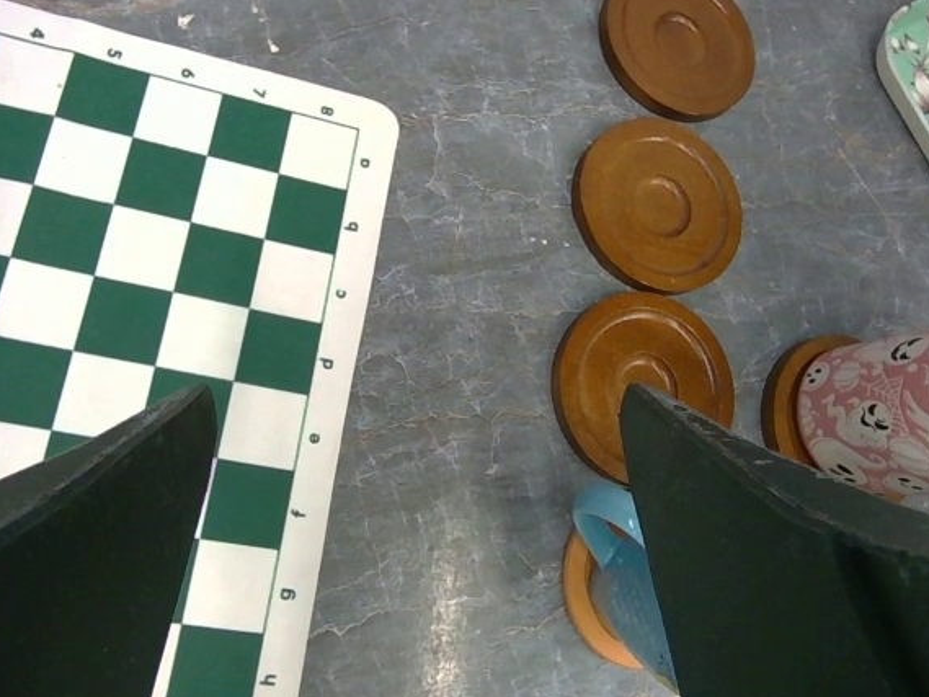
the brown coaster at pixel [657, 199] width, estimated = 11 cm
farthest of the brown coaster at pixel [657, 199] and the blue mug at pixel [604, 508] = the brown coaster
